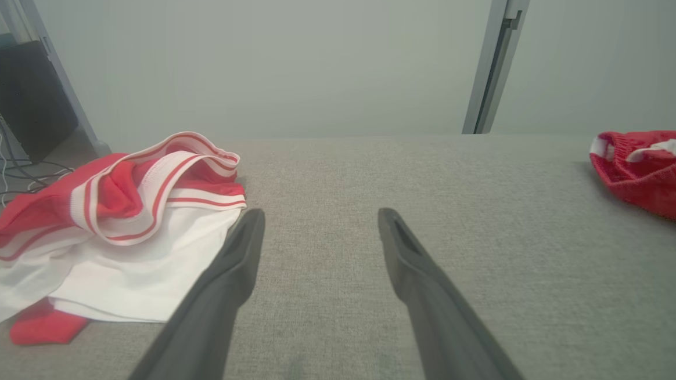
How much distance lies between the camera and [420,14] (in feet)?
1.836

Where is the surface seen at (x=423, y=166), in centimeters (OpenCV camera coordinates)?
(9.1, -2.5, 31.4)

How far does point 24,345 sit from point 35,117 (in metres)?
1.611

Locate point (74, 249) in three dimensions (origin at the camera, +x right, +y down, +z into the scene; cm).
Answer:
(-18.7, 4.2, 18.7)

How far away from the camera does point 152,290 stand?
0.182m

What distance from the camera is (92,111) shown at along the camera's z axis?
67.8cm

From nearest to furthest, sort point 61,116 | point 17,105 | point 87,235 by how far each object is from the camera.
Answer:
point 87,235, point 17,105, point 61,116

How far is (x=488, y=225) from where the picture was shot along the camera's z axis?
0.229 m

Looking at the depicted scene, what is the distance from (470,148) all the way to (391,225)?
305 millimetres

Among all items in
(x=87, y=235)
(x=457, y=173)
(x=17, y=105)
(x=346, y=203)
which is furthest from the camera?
(x=17, y=105)

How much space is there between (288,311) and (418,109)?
0.595 m

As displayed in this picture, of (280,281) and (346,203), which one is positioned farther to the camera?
(346,203)

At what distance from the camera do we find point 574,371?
0.468 ft

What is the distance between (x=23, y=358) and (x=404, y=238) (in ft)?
0.788

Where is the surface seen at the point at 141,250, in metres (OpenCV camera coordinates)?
(-0.139, 0.043, 0.193)

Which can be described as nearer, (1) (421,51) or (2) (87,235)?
(2) (87,235)

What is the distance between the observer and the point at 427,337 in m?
0.066

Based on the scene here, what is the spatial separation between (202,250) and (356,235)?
4.61 inches

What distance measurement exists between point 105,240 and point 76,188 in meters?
0.038

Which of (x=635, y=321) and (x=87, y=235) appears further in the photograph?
(x=87, y=235)

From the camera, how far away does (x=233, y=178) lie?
0.280 m

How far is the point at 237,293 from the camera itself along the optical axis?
7.6cm

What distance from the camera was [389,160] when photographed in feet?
1.088
